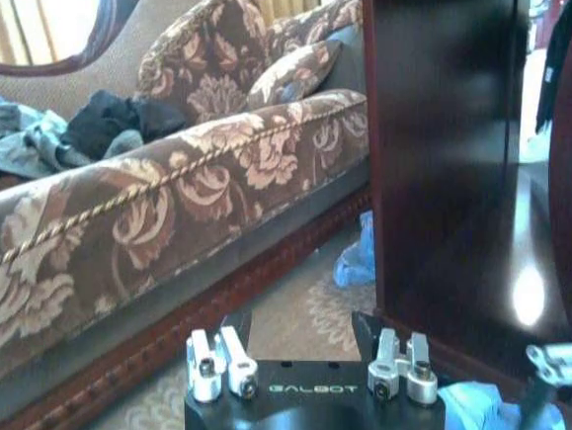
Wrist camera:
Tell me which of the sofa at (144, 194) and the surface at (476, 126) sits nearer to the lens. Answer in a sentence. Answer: Of the sofa at (144, 194) and the surface at (476, 126), the one in front from the camera's view is the sofa at (144, 194).
